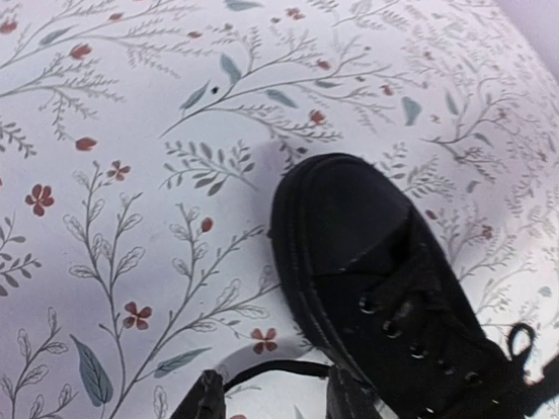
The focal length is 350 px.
(1) Would you say the point at (434, 342) or the point at (168, 93) is farther from the camera?
Solution: the point at (168, 93)
(2) Of the point at (489, 258) and the point at (128, 68), which has the smaller depth?
Solution: the point at (128, 68)
(3) closer to camera: the point at (66, 404) or the point at (24, 184)?
Solution: the point at (66, 404)
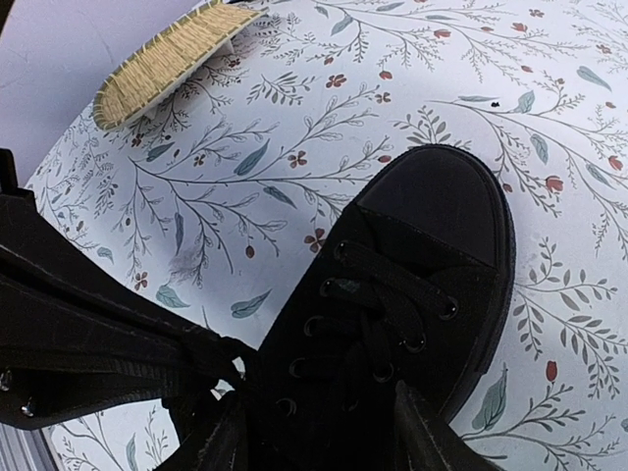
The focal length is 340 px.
(4) Would you say the point at (347, 364) or the point at (244, 200) is farther from the camera?
Solution: the point at (244, 200)
(5) Of the point at (346, 92) and the point at (87, 183), which has the smaller depth?
Solution: the point at (346, 92)
(6) closer to camera: the point at (490, 188) or the point at (259, 14)?
Solution: the point at (490, 188)
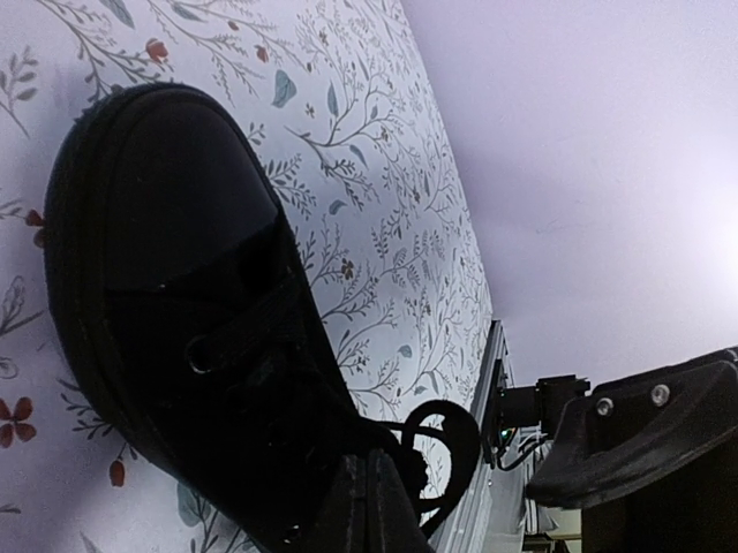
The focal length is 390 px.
(7) Would you say the point at (664, 243) or the point at (166, 319) is farther from the camera?
Solution: the point at (664, 243)
(8) Of the point at (605, 304) and the point at (381, 343), which has the smaller depth?
Solution: the point at (381, 343)
(9) closer to camera: the point at (294, 331) or the point at (405, 414)?
Solution: the point at (294, 331)
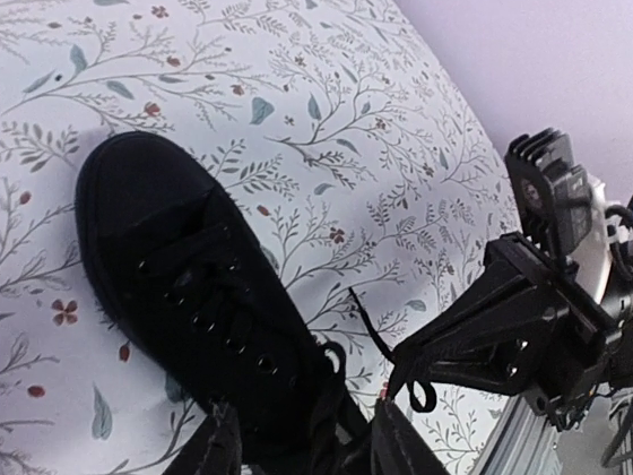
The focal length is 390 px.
(10) Would you say the point at (182, 264) or the point at (294, 240) is farther from the camera?
Solution: the point at (294, 240)
(11) Of the point at (357, 166) and the point at (303, 178), which has the smaller depth?
Solution: the point at (303, 178)
(12) closer to camera: the point at (570, 123) or the point at (266, 451)?
Solution: the point at (266, 451)
